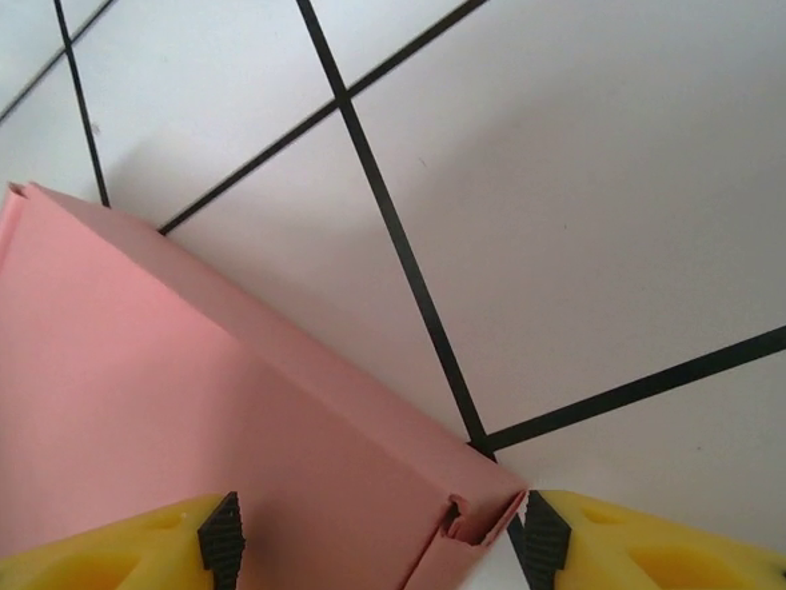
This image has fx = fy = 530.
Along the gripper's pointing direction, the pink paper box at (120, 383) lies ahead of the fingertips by 0.031 m.
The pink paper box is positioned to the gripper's left.
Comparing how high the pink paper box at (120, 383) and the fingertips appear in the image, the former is higher.
